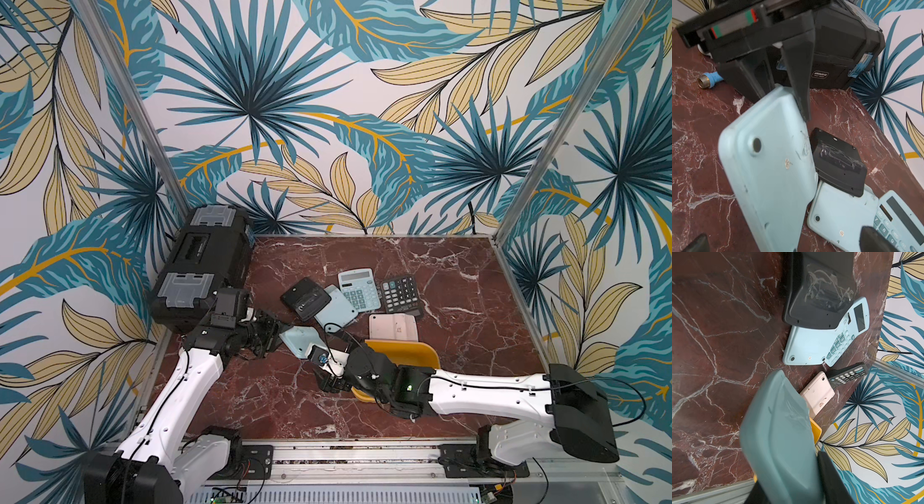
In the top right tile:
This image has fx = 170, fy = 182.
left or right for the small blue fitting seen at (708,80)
Left
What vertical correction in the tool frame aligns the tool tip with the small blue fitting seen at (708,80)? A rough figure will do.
Up: 0.04 m
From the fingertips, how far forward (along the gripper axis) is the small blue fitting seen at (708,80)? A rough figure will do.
0.28 m
